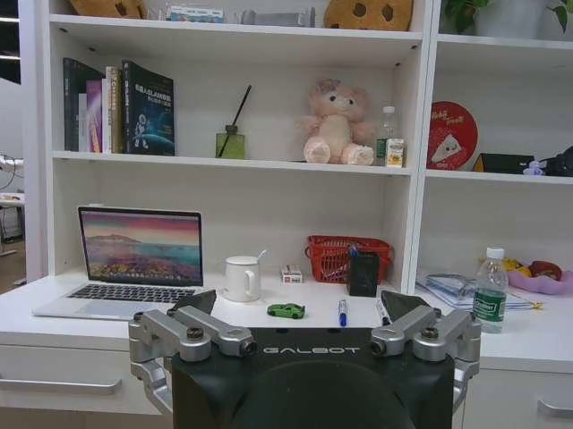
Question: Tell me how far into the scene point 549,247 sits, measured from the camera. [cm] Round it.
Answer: 83 cm.

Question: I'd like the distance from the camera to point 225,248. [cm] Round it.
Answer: 84 cm.

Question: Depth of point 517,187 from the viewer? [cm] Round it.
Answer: 81 cm.

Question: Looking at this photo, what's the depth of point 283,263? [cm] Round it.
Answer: 84 cm.

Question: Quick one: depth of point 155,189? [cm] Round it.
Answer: 83 cm.

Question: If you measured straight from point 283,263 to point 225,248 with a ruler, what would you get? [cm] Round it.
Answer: 14 cm.

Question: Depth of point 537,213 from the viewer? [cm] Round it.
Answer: 83 cm.

